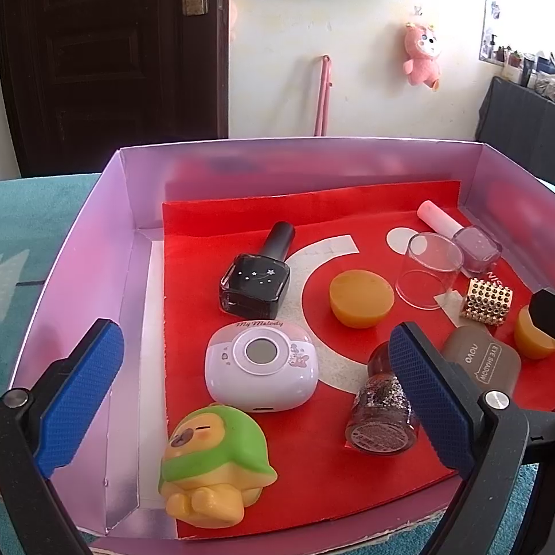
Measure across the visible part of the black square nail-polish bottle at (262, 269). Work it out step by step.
Actual size ≈ 3.3 cm
Endpoints: (234, 260), (289, 278)
Size in the image = √((289 - 234)² + (278 - 260)²) = 58 px
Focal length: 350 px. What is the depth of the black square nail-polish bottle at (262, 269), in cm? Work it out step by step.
Depth = focal length × actual size / size in the image = 350 × 3.3 / 58 = 19.9 cm
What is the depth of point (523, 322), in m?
0.157
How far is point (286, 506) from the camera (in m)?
0.105
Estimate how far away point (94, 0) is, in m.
0.721
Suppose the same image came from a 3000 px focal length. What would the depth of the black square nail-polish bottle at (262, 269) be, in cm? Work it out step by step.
Depth = focal length × actual size / size in the image = 3000 × 3.3 / 58 = 170.7 cm
